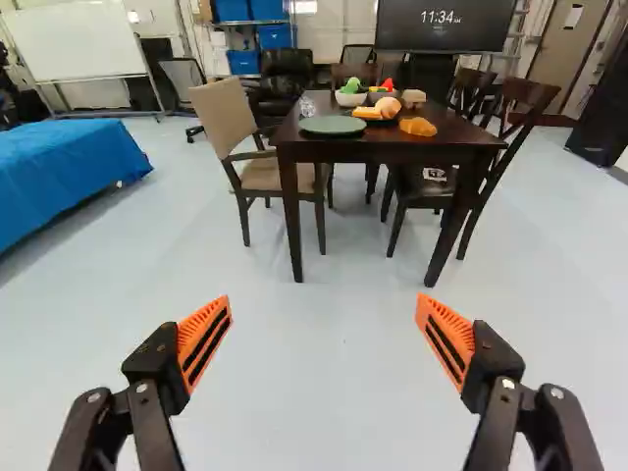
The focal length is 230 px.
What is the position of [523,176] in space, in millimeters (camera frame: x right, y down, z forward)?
(1884, -654, 2178)

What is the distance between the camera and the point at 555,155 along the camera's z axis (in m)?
2.615

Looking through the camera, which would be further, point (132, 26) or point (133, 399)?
point (132, 26)

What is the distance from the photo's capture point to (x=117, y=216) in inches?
65.87

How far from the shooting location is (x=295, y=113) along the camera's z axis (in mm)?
1025

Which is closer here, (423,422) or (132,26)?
(423,422)

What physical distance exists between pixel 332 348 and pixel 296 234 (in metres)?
0.486

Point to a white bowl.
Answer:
(350, 100)

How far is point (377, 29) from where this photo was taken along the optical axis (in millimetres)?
3195

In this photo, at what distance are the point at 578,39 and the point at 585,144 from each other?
249.4 centimetres

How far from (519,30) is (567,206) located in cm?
360.7

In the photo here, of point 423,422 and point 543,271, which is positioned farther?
point 543,271

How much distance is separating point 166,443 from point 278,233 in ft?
4.701

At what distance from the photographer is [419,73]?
10.667 ft

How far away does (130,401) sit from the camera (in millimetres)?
97

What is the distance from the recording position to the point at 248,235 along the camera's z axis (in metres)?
1.353

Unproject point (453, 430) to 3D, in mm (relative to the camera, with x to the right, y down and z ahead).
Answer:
(416, 586, 734)

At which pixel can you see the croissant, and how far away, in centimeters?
[419,127], 76.7 centimeters

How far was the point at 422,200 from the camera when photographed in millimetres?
1082

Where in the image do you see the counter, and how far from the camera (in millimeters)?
[451, 147], 740 millimeters

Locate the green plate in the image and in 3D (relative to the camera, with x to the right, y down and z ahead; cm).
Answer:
(332, 125), at (3.4, -44.7, 86.8)
